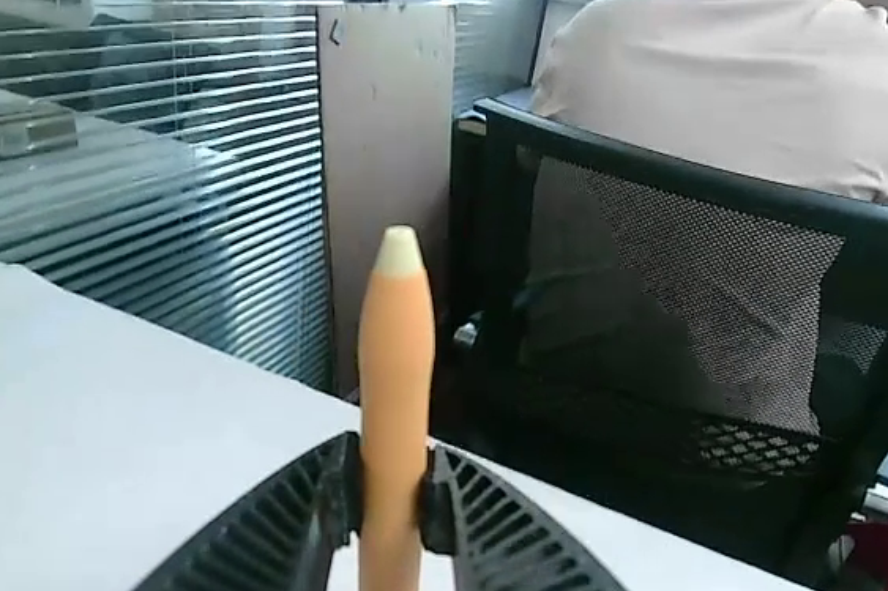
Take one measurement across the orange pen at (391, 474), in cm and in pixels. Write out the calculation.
Physical span ≈ 1.2 cm
Edge pixels: (361, 474), (425, 474)
Apparent span = 425 − 361 = 64 px
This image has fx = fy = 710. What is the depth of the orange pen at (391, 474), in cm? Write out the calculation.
Distance from the camera = focal length × physical span / apparent span = 710 × 1.2 / 64 = 13.3 cm
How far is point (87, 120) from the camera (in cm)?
87.3
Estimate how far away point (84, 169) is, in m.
0.890
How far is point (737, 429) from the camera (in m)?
0.775
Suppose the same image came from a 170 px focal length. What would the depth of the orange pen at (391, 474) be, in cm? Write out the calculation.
Distance from the camera = focal length × physical span / apparent span = 170 × 1.2 / 64 = 3.2 cm
